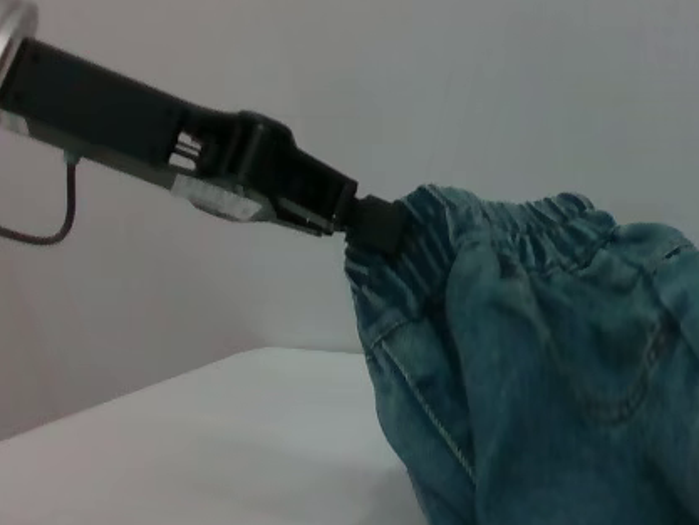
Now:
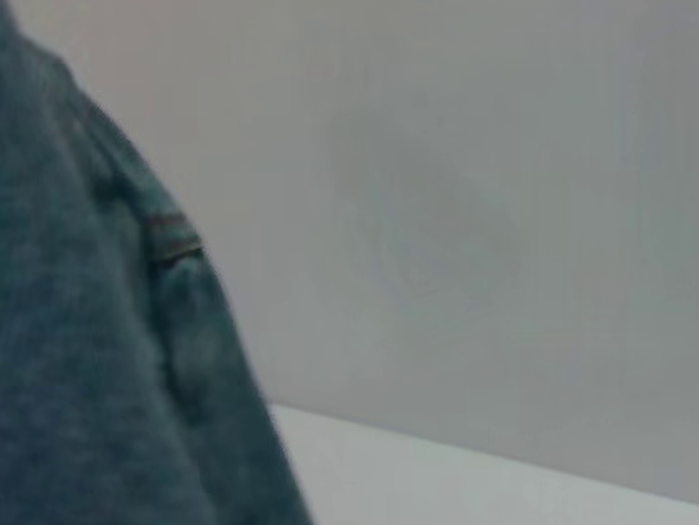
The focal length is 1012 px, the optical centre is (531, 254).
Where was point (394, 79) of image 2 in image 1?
[692, 78]
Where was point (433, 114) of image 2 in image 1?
out of view
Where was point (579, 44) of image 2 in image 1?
out of view
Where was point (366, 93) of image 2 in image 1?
[670, 93]
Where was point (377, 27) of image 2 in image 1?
[675, 38]
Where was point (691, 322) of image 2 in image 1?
out of view
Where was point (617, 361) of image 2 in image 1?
out of view
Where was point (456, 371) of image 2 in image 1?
out of view
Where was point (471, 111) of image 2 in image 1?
out of view
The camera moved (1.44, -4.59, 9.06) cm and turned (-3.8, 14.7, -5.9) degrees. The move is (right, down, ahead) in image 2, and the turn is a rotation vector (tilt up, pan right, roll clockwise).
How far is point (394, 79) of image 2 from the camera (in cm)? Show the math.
In image 1: (692, 78)
Lens distortion: small
With the camera's turn undone = (692, 78) rotated by (3.8, -14.7, 5.9) degrees = (452, 14)
Shift in y = 14 - 79 = -65 px
Pixels from centre = 14 - 254 = -240 px
Depth = (focal length * move down - pixels from centre * move ahead) / shift = (1012 * (-4.59) - (-240) * 9.06) / (-65) = (-4645.08 - (-2174.4)) / (-65) = -2470.68 / (-65) = 38.0 cm
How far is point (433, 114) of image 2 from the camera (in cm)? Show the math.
In image 1: out of view, so can't triangulate
Depth by eye ~ 38.3 cm
